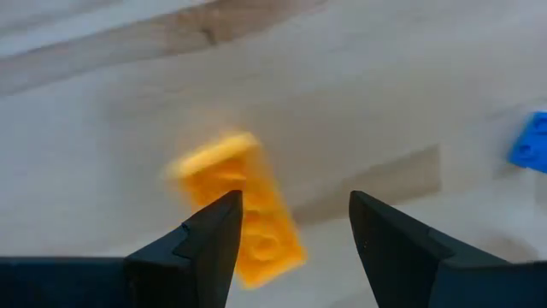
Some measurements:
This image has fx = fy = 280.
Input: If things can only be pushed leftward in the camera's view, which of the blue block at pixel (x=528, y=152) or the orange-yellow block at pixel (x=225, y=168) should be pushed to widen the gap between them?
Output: the orange-yellow block
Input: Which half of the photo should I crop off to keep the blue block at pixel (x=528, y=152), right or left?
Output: left
